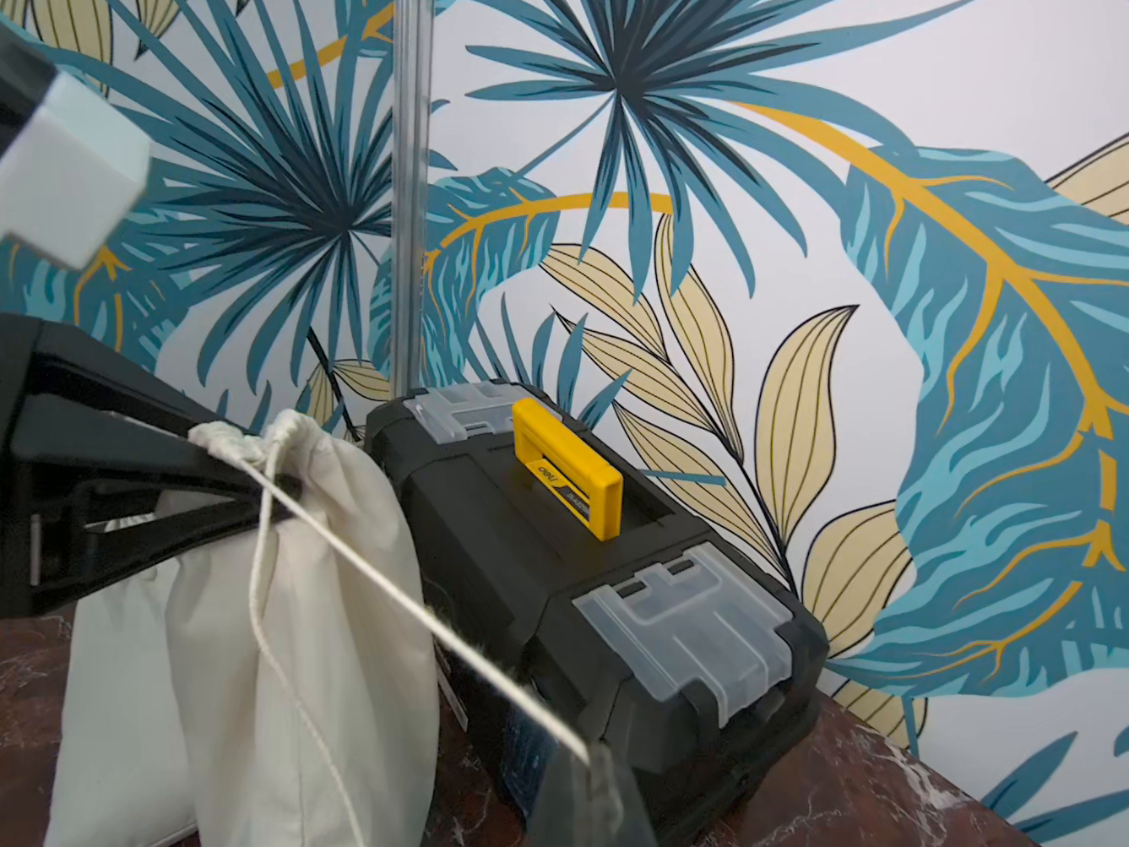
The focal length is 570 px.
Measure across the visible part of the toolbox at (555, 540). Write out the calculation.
Actual size ≈ 40.5 cm
Edge pixels: (417, 393), (769, 768)
Size in pixels = √((769 - 417)² + (768 - 393)²) = 514 px
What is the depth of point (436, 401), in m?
0.539
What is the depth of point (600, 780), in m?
0.082
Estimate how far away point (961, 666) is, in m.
0.504
